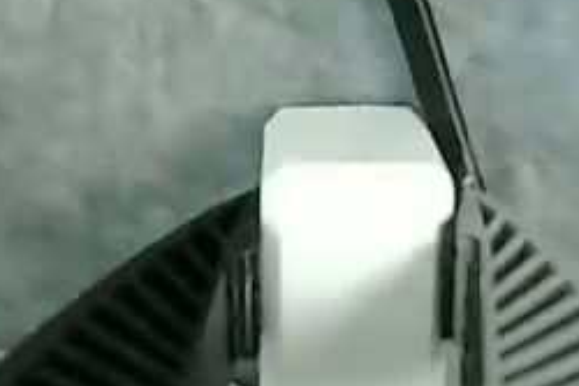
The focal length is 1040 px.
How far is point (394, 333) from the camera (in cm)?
11.9
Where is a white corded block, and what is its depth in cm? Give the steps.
Location: (355, 181)
Opposite edges: (263, 337), (439, 339)
Span in pixels = sqrt((439 - 263)^2 + (339 - 337)^2) = 176 px
Real span: about 2.0 cm
Depth = focal length * real span / span in pixels = 1040 * 2.0 / 176 = 11.8 cm
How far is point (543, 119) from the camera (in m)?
0.120
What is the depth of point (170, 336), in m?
0.104
